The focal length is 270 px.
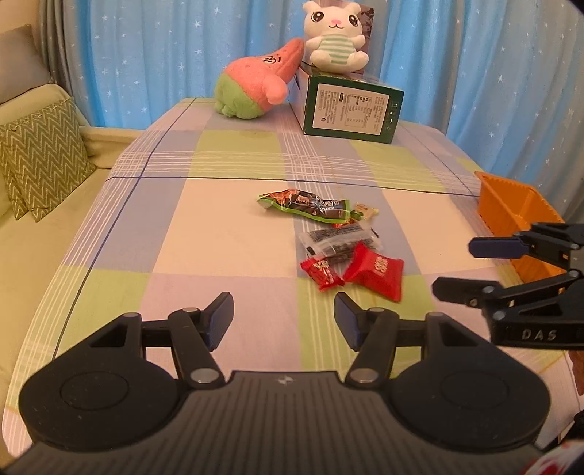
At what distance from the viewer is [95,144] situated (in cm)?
90.9

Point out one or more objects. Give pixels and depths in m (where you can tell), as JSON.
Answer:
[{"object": "small red packet", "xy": [323, 274], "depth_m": 0.248}, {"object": "small yellow candy", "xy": [365, 212], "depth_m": 0.337}, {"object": "orange bin", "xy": [511, 212]}, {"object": "white plush", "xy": [334, 35], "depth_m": 0.424}, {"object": "checked tablecloth", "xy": [218, 234], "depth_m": 0.296}, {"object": "green box", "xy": [352, 109], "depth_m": 0.489}]

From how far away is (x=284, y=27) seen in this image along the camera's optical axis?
0.68 metres

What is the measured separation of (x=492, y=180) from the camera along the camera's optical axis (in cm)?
37.3

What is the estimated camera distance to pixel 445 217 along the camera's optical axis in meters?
0.37

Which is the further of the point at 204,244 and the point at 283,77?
the point at 283,77

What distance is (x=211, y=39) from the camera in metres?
0.70

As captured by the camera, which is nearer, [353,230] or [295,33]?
[353,230]

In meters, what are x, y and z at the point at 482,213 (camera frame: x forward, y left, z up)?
(0.379, -0.341, 0.030)

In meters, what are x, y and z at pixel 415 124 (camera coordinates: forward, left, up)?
(0.721, -0.402, 0.328)

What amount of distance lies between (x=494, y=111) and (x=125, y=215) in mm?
1054

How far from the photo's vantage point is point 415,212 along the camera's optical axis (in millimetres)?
369

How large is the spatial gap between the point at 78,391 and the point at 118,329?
3.6 centimetres

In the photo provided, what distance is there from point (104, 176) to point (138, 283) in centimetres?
94.4

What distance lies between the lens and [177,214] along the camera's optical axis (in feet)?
1.02

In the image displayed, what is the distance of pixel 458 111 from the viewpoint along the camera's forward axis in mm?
724

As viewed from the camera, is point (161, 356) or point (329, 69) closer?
point (161, 356)

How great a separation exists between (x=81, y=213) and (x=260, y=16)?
885mm
